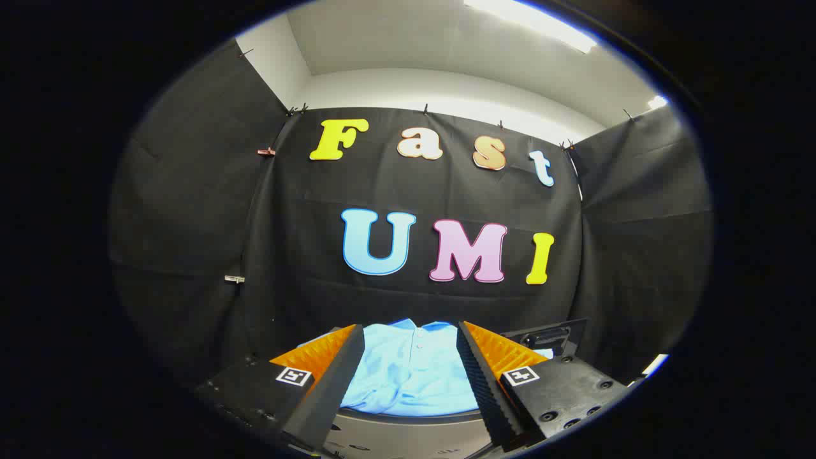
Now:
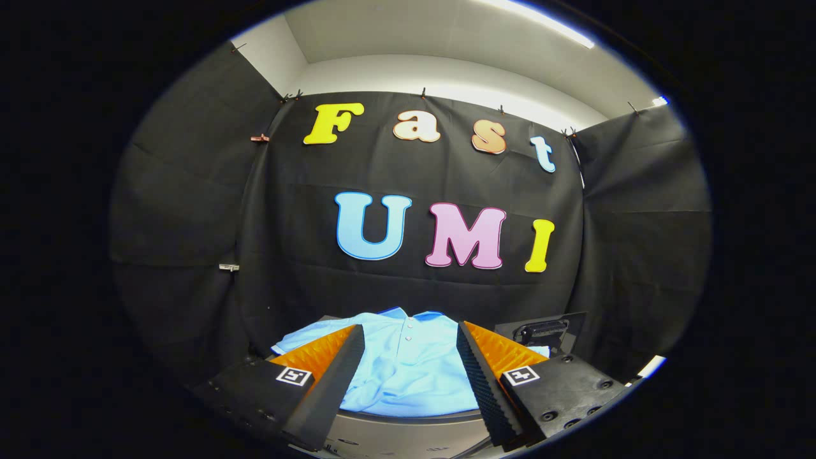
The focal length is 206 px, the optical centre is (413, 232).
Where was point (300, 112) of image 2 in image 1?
[306, 126]
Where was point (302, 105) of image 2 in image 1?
[308, 119]
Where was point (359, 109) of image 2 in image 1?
[364, 126]
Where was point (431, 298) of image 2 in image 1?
[436, 312]
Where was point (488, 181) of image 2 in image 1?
[489, 197]
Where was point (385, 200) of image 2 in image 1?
[390, 217]
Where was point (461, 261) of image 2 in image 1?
[464, 275]
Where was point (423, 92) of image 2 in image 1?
[425, 108]
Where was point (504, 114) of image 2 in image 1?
[504, 129]
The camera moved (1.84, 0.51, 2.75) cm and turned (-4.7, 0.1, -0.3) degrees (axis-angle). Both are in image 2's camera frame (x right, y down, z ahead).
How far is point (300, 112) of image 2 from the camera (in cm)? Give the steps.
Match in image 1: (306, 126)
Lens distortion: too large to triangulate
Depth: about 87.9 cm
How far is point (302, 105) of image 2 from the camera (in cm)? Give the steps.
Match in image 1: (308, 119)
Lens distortion: too large to triangulate
Depth: about 88.3 cm
